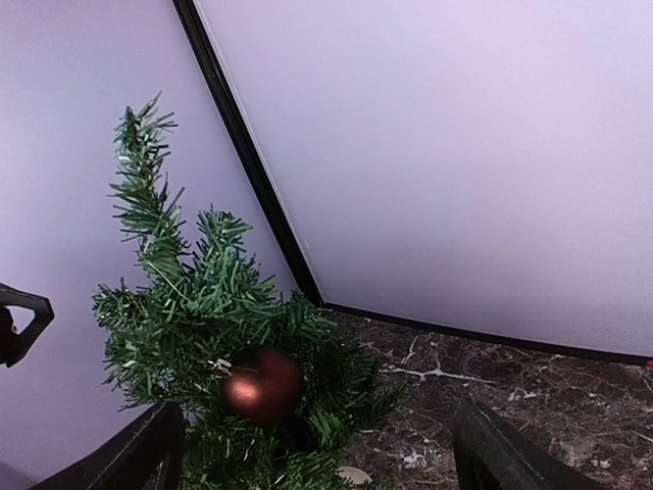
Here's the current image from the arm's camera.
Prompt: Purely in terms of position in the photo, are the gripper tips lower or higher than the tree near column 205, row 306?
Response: In the photo, the gripper tips appear lower than the tree near column 205, row 306.

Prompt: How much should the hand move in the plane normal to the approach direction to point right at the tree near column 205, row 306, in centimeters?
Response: Aligning the claw with the tree near column 205, row 306 in the end effector's frame takes 6.1 cm left and 2.0 cm down.

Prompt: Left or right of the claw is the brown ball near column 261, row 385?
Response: That's left.

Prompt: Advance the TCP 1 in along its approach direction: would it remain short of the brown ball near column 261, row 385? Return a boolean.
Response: true

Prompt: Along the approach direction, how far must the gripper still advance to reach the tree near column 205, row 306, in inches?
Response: Something like 3.4 in.

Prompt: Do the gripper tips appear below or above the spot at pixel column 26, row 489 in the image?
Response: In the image, the gripper tips are above the spot at pixel column 26, row 489.

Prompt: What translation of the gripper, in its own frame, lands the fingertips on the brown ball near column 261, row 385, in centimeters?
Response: The gripper should go 3.1 cm left, 5.8 cm down and 6.6 cm forward.

